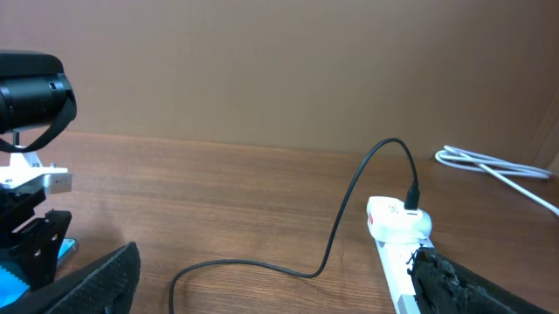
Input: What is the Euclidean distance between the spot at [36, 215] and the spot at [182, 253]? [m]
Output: Close to 0.228 m.
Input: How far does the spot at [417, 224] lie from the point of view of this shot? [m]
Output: Approximately 0.329 m.
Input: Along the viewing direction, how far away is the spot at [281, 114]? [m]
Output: The spot at [281, 114] sits about 0.613 m away.
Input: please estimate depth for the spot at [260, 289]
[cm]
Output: 30.1 cm from the camera.
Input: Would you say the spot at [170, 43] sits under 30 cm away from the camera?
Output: No.
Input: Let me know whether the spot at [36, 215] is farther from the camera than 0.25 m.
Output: Yes.
